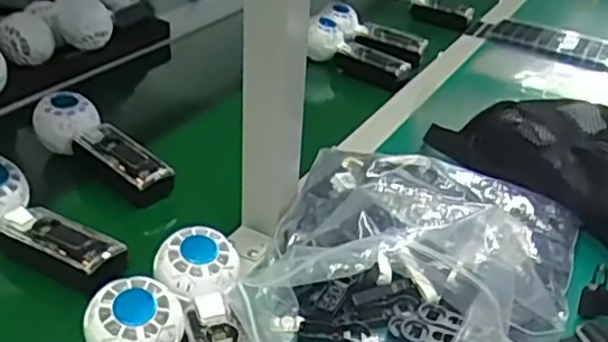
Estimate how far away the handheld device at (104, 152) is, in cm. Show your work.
Opposite edges: (39, 100), (162, 199)
Actual size ≈ 15.8 cm
Size in the image = √((162 - 39)² + (199 - 100)²) = 158 px
Focal length ≈ 670 px
Depth = focal length × actual size / size in the image = 670 × 15.8 / 158 = 67.0 cm
